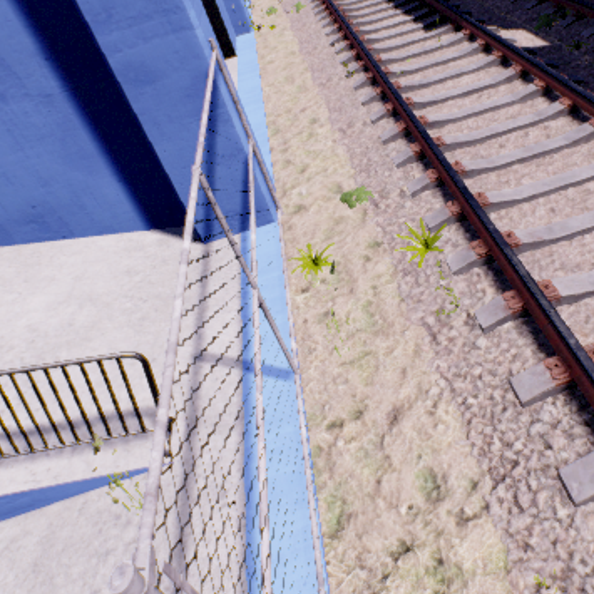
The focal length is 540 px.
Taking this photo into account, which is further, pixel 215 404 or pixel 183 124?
pixel 183 124

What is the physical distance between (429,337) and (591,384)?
4.77 ft

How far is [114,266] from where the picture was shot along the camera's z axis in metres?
6.67

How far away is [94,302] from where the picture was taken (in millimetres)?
6195

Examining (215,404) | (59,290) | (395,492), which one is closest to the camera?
(395,492)

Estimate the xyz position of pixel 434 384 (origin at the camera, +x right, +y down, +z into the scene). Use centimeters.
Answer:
(112, 68, 427)

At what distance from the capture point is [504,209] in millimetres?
5385

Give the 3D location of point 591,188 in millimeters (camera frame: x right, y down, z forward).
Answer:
(3132, -1150, 5180)

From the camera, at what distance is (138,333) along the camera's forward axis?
573cm

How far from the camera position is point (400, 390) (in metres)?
4.34

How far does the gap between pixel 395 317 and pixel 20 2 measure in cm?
477

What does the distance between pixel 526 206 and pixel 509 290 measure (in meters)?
1.28

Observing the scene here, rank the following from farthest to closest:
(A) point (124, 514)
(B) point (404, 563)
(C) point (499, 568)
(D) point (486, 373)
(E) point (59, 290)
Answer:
(E) point (59, 290) > (A) point (124, 514) > (D) point (486, 373) > (B) point (404, 563) > (C) point (499, 568)

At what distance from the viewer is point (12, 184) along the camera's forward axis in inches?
263

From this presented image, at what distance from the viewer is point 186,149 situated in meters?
6.04

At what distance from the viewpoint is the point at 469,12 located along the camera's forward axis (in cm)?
1030

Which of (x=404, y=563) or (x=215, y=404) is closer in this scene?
(x=404, y=563)

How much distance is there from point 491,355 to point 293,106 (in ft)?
22.6

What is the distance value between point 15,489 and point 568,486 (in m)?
3.94

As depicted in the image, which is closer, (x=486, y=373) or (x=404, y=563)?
(x=404, y=563)

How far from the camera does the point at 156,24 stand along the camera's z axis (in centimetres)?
519

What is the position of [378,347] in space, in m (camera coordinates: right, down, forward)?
(0.75, 0.43, 4.75)

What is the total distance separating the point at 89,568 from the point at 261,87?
905 centimetres
